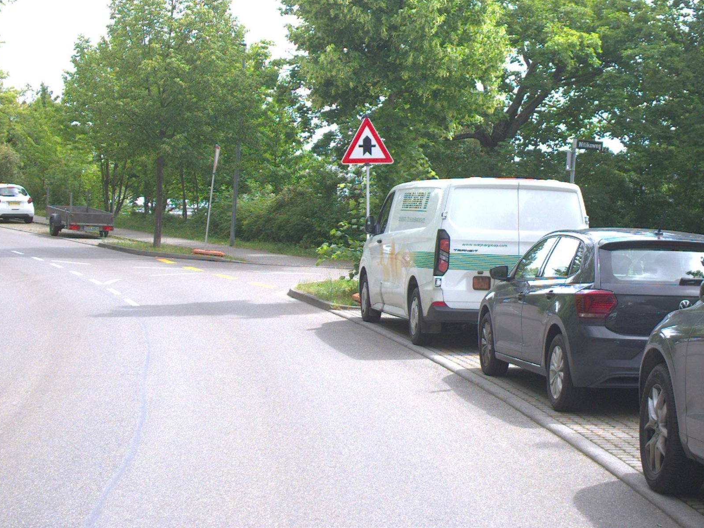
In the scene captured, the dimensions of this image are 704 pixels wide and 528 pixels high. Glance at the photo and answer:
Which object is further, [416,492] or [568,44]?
[568,44]

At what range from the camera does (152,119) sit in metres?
42.1

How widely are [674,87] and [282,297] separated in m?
18.2

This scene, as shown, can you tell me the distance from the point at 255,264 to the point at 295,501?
30.0 meters

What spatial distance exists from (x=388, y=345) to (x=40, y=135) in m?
52.1

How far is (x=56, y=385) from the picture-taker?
47.0 feet

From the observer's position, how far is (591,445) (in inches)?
407

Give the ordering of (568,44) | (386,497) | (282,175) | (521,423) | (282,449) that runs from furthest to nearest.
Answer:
(282,175) > (568,44) > (521,423) > (282,449) > (386,497)

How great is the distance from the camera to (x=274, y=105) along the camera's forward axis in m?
51.8

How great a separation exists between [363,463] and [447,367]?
229 inches

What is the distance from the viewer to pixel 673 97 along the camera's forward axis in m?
43.2

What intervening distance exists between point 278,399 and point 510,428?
2.64 meters

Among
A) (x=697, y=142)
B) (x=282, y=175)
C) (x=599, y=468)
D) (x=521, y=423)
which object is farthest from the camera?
(x=282, y=175)

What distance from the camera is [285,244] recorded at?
145 feet

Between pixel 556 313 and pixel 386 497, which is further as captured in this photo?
pixel 556 313

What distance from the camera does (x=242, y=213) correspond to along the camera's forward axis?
49166mm

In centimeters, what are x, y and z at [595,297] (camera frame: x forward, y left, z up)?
(1155, -186, -25)

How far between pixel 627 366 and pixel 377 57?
15046 mm

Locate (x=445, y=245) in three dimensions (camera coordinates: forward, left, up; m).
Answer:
(16.93, -1.04, 0.20)

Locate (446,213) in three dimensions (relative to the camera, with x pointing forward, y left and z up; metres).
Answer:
(17.21, -1.08, 0.56)

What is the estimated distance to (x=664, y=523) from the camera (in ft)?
25.9

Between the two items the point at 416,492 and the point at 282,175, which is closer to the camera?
the point at 416,492

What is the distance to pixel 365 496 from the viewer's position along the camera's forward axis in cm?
871
